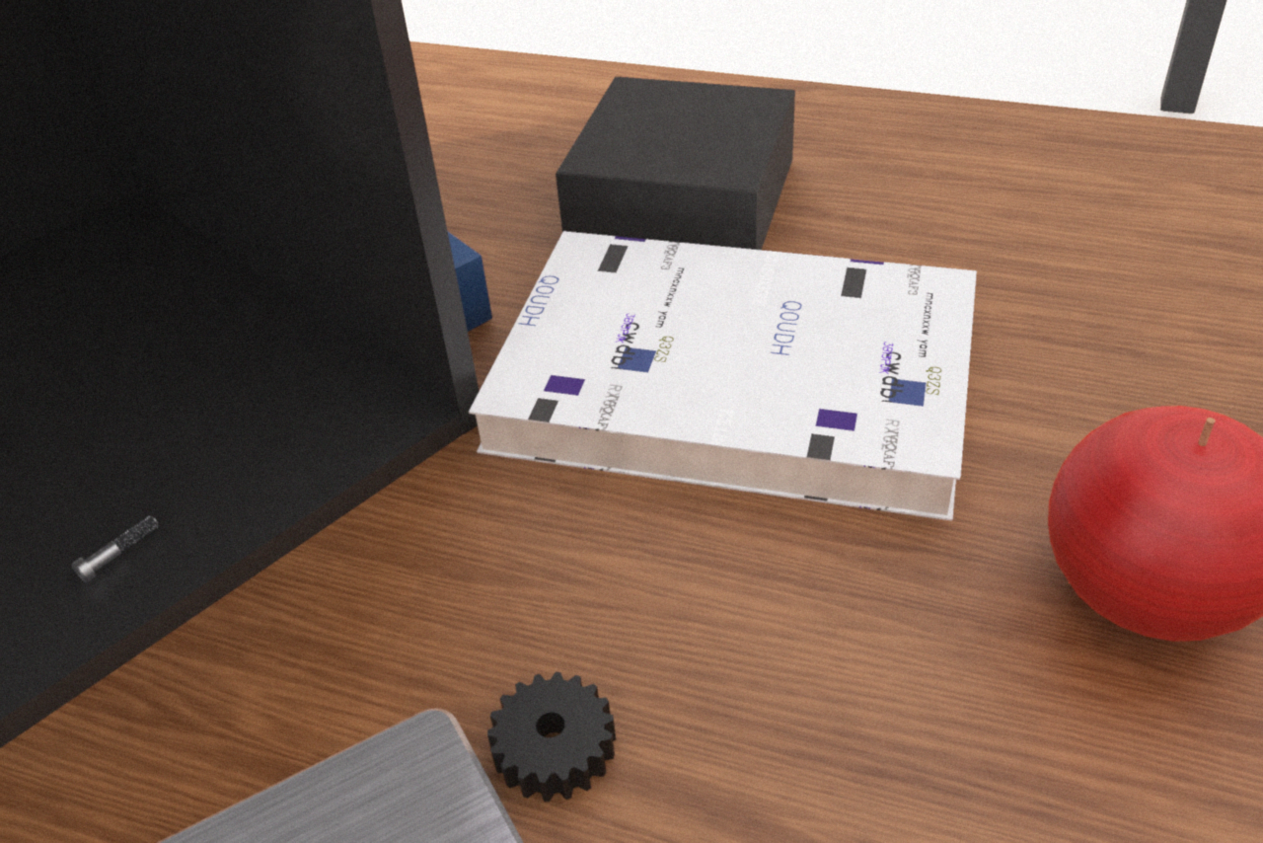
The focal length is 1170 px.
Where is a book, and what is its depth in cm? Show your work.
Pixel: (740, 372)
Endpoints: (511, 331), (966, 396)
Apparent size = √((966 - 511)² + (396 - 331)²) = 460 px
True size ≈ 19.7 cm
Distance = focal length · true size / apparent size = 1170 · 19.7 / 460 = 50.1 cm
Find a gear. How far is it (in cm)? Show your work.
Pixel: (557, 753)
Endpoints: (491, 746), (614, 727)
Apparent size = √((614 - 491)² + (746 - 727)²) = 124 px
True size ≈ 4.1 cm
Distance = focal length · true size / apparent size = 1170 · 4.1 / 124 = 38.7 cm
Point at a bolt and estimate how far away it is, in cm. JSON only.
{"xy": [112, 549], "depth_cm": 44.7}
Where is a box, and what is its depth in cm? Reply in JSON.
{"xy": [680, 163], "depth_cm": 58.0}
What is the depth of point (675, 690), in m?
0.407
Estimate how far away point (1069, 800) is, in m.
0.368
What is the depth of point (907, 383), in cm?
48.0
